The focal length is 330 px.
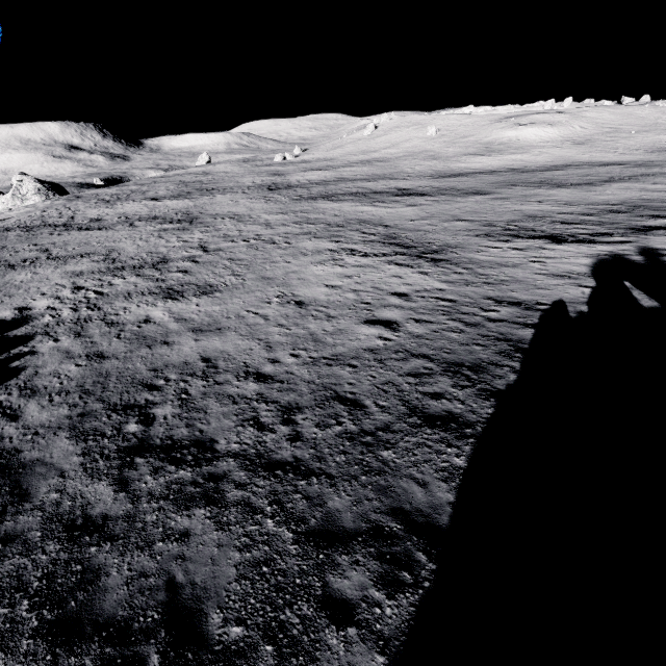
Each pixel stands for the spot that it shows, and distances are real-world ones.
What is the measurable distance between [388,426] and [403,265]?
1335cm

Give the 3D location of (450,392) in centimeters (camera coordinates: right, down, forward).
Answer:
(334, 171, 949)

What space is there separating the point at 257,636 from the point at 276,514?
77.4 inches

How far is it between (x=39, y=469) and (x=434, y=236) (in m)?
24.5

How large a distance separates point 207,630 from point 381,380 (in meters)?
7.08

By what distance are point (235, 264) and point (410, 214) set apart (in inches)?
699

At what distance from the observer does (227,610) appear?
510 cm

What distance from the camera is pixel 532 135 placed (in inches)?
2827

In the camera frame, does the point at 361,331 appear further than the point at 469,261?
No

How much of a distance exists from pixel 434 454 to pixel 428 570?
260 cm

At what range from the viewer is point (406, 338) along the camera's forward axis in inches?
500

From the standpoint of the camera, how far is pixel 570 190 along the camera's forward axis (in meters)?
35.5

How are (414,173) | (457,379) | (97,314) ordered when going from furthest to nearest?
(414,173) → (97,314) → (457,379)

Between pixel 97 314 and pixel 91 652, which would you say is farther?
pixel 97 314

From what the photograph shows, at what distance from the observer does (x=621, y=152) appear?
58.7 meters

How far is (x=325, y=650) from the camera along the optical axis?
14.7ft

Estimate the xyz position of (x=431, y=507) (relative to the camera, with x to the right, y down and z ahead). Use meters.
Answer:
(1.86, 3.29, 6.29)

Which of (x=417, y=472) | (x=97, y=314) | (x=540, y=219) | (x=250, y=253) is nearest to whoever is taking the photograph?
(x=417, y=472)

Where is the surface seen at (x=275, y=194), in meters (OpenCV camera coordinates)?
(-8.67, -20.85, 49.97)

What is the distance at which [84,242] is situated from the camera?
31391 millimetres

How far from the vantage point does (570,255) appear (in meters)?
19.0

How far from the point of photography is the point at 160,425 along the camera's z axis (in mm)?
9633
